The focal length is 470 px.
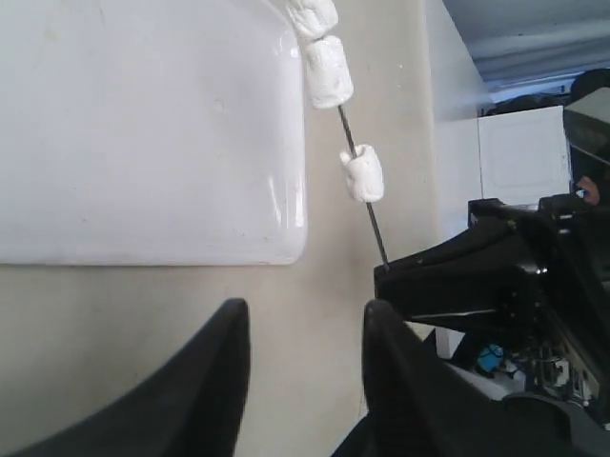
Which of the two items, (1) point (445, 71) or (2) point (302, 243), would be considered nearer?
(2) point (302, 243)

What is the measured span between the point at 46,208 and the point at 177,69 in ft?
0.374

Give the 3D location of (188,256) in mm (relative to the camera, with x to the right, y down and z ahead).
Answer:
(-62, 27, 252)

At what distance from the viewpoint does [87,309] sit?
19.8 cm

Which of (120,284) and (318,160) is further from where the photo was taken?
(318,160)

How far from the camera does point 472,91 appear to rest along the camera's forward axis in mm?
1527

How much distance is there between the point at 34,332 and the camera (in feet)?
0.583

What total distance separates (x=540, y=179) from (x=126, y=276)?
1.516m

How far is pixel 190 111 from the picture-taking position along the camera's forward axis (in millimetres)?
268

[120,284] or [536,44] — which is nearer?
[120,284]

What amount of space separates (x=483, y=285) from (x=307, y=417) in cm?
20.0

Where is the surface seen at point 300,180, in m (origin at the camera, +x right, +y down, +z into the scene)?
(-0.002, -0.022, 0.375)

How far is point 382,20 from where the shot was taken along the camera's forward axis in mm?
680

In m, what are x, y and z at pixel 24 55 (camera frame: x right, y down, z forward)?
(-0.108, -0.059, 0.184)

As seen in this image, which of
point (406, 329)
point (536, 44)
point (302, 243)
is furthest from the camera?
point (536, 44)

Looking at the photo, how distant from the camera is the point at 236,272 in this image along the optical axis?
296 mm

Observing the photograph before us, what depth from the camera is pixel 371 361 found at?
111 millimetres

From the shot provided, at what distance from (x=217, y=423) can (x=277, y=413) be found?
256mm

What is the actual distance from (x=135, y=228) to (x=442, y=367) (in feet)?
0.574

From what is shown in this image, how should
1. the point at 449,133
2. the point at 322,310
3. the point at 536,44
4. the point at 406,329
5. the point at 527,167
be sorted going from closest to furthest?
1. the point at 406,329
2. the point at 322,310
3. the point at 449,133
4. the point at 527,167
5. the point at 536,44

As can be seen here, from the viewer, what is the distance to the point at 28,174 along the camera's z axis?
0.181 meters

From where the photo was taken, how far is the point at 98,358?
201 mm

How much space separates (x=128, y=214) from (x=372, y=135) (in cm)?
41.0
